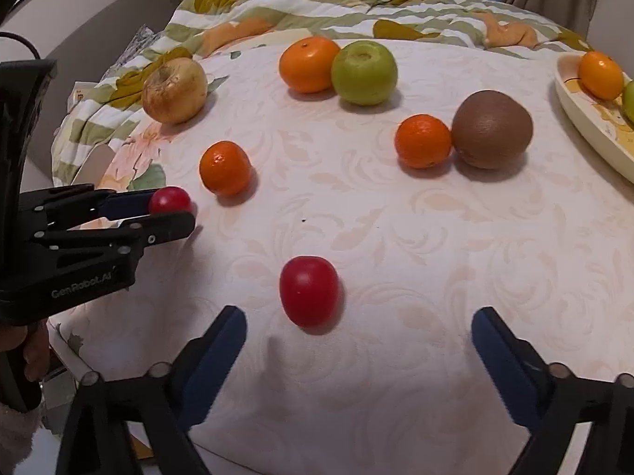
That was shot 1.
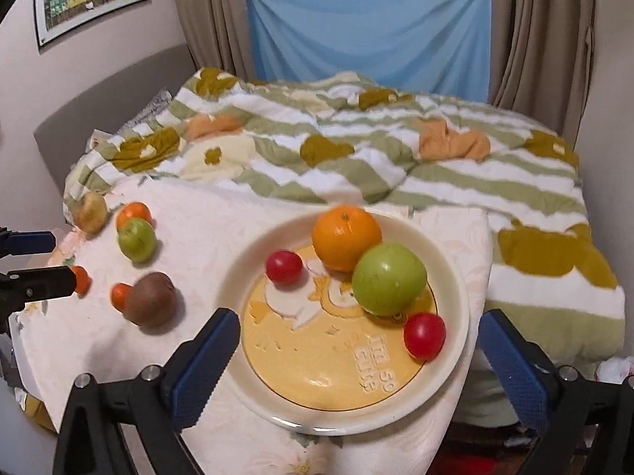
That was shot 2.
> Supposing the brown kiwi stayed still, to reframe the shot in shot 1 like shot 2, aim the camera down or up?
up
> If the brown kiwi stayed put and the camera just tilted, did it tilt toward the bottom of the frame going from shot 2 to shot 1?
yes
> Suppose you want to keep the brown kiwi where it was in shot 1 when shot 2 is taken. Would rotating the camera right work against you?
yes
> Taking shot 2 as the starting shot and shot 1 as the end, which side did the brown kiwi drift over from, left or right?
left
